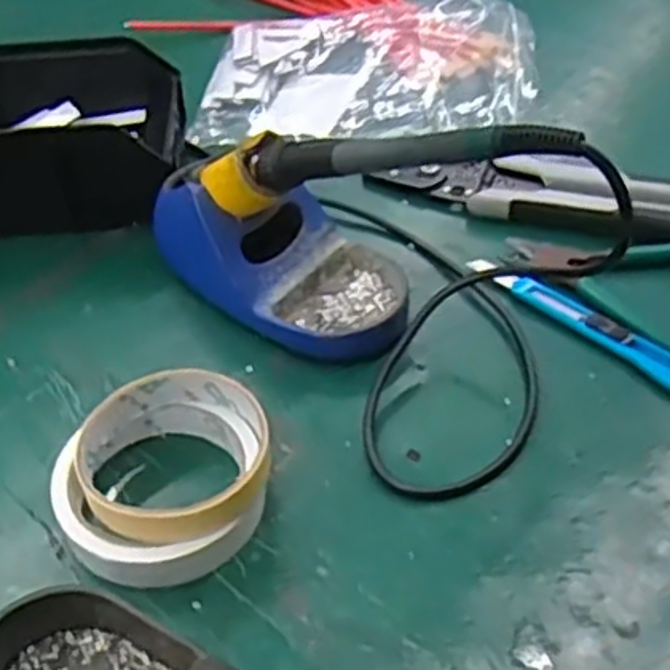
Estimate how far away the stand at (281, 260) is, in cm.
49.1
